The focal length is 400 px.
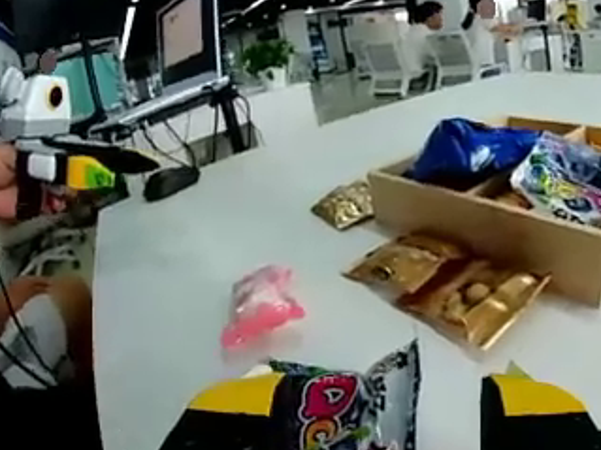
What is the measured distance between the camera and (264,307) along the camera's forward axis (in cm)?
23.0

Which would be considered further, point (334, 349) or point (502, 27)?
point (502, 27)

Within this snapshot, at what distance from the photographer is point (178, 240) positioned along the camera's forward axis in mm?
419

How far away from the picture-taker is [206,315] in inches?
10.77

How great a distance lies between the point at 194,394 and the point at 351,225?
0.656ft

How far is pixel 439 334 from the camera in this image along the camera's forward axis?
19.5 centimetres

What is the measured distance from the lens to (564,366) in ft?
0.474

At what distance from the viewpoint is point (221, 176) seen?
24.32 inches

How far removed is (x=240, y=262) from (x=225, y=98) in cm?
72.5

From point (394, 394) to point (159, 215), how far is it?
1.477ft

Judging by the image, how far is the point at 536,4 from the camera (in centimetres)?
248.7

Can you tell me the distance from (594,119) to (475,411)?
52.3 cm

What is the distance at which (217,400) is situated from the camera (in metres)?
0.092

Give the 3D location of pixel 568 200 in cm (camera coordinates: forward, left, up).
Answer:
(19.8, -15.8, 1.3)

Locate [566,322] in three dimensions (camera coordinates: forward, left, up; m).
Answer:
(0.167, -0.134, -0.054)

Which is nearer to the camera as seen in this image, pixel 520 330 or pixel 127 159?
pixel 520 330

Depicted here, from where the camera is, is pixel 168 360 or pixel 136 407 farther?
pixel 168 360

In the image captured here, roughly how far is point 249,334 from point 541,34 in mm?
3653

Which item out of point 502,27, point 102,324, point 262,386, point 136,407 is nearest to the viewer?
point 262,386

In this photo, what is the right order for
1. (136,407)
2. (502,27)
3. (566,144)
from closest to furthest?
(136,407), (566,144), (502,27)

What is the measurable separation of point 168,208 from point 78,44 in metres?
1.316

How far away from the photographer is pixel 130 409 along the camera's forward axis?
0.655 feet

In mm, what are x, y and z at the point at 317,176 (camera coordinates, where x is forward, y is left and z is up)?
(499, -21, 62)
